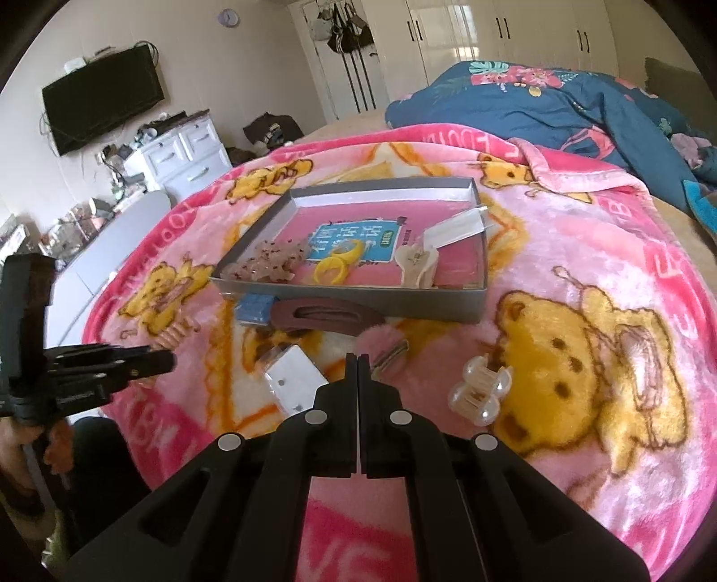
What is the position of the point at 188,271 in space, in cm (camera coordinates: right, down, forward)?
(-28.9, -3.8, 40.9)

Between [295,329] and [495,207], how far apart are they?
30.3 cm

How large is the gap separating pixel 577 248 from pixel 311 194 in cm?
40.5

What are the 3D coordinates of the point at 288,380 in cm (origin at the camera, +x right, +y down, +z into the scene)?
(-5.3, 6.8, 20.4)

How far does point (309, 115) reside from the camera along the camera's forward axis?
2.697 m

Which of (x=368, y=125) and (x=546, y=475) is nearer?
(x=546, y=475)

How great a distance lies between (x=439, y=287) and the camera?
26.1cm

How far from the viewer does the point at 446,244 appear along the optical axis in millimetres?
273

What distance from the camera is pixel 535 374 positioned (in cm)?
16.8

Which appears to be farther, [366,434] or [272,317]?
[272,317]

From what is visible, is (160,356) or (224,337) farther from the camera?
(224,337)

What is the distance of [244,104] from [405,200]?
2.332m

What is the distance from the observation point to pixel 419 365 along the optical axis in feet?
0.671

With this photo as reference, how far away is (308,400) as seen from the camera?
0.623ft

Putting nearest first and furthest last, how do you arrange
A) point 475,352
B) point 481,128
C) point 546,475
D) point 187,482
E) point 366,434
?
point 187,482 < point 366,434 < point 546,475 < point 475,352 < point 481,128

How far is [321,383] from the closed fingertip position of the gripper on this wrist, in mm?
77

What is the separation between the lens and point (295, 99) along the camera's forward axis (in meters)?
2.418

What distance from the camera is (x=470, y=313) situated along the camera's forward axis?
0.219 metres

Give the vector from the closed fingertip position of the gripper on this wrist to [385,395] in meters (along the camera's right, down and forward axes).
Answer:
(0.009, 0.000, -0.035)

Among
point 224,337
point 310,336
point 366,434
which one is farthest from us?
point 224,337

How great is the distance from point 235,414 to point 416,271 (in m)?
0.201

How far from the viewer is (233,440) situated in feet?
0.214

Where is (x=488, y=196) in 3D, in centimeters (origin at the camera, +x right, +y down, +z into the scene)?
(19.6, -14.5, 35.6)

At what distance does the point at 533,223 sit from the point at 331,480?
0.349 metres

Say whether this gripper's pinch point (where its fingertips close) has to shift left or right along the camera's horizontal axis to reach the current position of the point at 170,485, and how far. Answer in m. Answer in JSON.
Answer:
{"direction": "left", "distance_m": 0.048}

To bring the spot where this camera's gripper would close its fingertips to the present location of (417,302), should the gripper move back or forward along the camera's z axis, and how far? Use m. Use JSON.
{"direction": "forward", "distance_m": 0.098}

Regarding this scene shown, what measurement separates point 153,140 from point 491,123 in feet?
4.992
